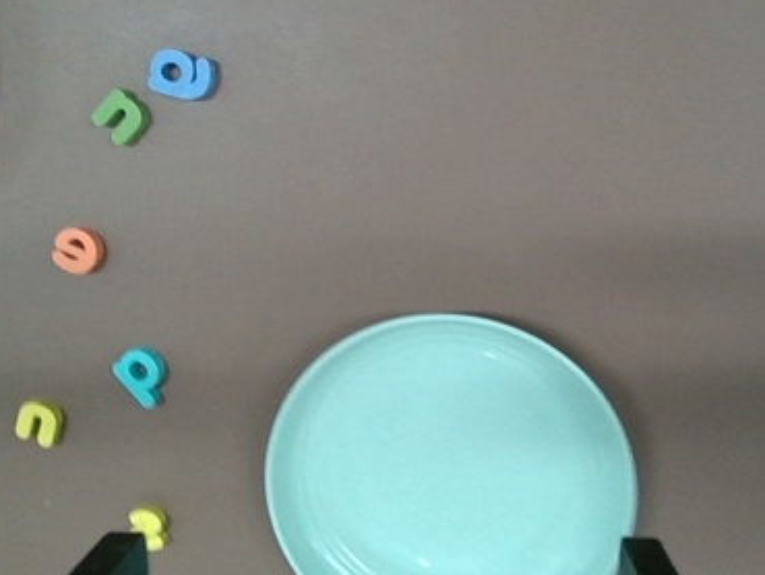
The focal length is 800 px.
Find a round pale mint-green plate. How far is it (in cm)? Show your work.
Pixel: (449, 472)
Edge pixels: (267, 486), (635, 486)
Apparent size = 635 - 267 = 368 px
Actual size: about 19.8 cm
Depth = focal length * actual size / apparent size = 800 * 19.8 / 368 = 43.0 cm
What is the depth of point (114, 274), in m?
0.453
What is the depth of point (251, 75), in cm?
42.5
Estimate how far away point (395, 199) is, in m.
0.429
